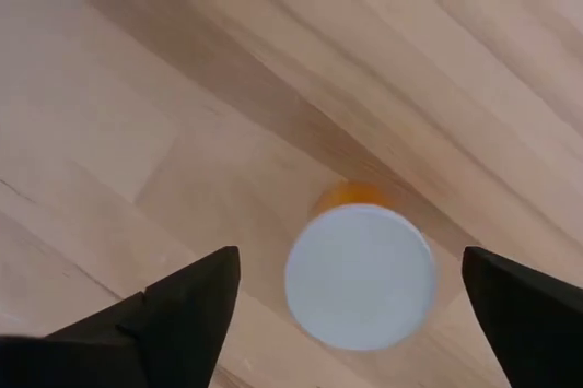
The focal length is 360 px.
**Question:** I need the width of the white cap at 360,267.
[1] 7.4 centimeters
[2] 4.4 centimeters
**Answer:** [2] 4.4 centimeters

